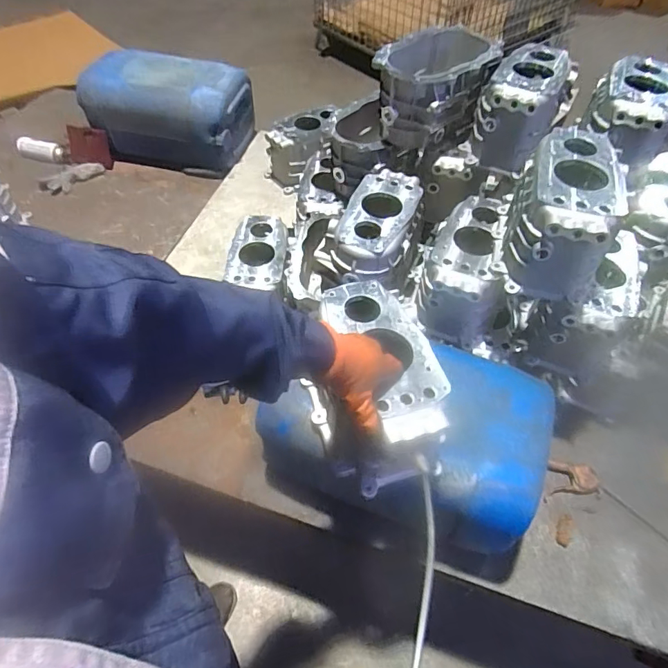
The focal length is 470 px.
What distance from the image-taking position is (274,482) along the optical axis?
2.879 ft

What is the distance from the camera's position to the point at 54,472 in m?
0.184

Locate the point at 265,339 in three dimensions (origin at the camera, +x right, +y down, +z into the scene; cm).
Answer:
(-6.0, 0.5, 41.3)

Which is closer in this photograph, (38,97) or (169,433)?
(169,433)

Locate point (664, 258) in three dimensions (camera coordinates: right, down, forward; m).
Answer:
(0.681, -0.155, 0.971)

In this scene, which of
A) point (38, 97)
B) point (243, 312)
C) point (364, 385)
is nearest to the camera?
point (243, 312)

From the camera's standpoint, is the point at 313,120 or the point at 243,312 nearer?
the point at 243,312

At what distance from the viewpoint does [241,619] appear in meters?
1.130

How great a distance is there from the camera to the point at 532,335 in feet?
2.843

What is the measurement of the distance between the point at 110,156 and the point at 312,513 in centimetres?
135.0

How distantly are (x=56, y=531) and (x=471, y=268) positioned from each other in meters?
0.766

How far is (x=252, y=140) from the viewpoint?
5.329 ft

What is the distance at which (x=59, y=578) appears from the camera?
17.7cm

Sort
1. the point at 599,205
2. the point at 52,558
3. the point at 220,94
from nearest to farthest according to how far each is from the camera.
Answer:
the point at 52,558 → the point at 599,205 → the point at 220,94

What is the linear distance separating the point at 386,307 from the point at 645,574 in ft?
2.266

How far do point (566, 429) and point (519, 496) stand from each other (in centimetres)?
40.1

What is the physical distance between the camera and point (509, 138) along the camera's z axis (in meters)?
0.921

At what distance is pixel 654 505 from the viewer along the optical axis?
0.930 meters

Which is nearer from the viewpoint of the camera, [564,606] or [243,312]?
[243,312]

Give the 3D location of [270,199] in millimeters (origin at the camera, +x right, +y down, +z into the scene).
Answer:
(-192, -409, 1431)

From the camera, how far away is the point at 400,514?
0.802 m

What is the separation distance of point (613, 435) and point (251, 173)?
49.05 inches

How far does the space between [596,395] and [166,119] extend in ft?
4.489
